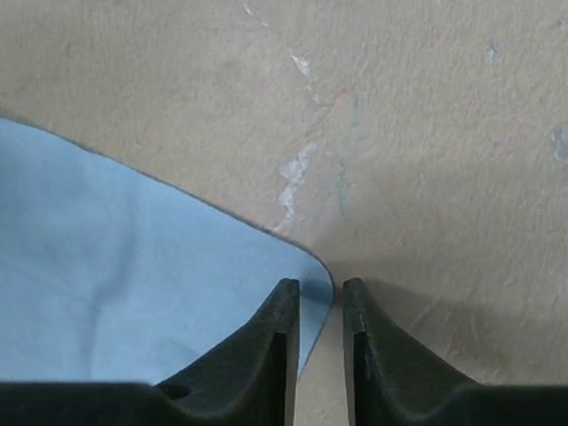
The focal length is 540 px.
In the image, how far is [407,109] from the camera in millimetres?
132

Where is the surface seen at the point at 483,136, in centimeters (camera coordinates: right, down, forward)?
(4.8, -1.9, 12.8)

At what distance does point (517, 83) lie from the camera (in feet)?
0.402

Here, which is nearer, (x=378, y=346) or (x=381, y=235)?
(x=378, y=346)

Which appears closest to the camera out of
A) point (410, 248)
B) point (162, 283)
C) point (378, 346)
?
point (378, 346)

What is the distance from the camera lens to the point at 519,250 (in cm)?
13.3

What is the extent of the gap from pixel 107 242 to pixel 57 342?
0.048 metres

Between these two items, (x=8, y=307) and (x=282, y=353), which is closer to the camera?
(x=282, y=353)

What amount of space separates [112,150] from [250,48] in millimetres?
53

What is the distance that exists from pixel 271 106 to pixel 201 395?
3.47 inches

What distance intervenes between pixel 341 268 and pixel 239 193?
3.6cm

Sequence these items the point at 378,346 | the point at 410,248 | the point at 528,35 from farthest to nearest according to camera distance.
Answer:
1. the point at 410,248
2. the point at 528,35
3. the point at 378,346

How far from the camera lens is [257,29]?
0.139m

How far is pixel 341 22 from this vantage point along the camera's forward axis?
0.432 feet

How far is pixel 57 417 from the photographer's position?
34 mm

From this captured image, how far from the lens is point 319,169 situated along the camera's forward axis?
144 millimetres

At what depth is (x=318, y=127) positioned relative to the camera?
0.141 meters

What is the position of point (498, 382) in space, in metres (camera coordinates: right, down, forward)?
(0.060, 0.047, 0.145)

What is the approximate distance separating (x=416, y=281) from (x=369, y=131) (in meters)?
0.042

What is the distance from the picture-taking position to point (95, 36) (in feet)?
0.505

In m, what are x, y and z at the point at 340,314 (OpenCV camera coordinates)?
(0.016, 0.029, 0.154)

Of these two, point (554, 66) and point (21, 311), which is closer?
point (554, 66)

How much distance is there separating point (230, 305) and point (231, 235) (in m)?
0.023
